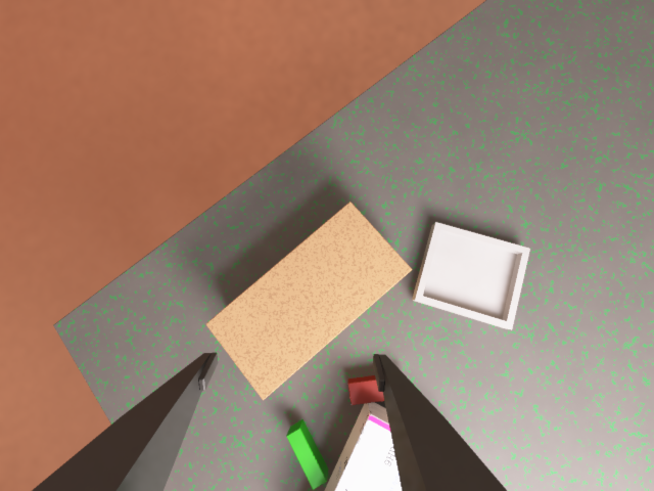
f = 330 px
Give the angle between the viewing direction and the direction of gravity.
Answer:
10 degrees.
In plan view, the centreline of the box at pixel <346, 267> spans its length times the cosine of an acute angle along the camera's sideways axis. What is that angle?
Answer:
40 degrees.
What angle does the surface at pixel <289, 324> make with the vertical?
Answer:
90 degrees.
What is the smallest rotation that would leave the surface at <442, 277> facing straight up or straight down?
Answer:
0 degrees.
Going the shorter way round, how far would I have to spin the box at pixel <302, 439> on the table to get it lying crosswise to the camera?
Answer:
60 degrees.
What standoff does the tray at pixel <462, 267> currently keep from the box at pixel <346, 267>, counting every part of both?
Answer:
2.3 centimeters.
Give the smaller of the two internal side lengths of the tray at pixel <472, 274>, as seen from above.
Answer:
8.9 centimeters.
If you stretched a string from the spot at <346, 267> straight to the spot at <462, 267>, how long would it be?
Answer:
17.0 centimeters.
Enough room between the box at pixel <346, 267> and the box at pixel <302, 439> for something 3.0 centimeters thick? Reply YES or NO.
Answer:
YES.
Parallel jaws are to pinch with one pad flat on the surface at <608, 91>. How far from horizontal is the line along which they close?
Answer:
90 degrees.
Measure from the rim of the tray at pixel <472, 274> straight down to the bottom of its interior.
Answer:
1.4 centimeters.
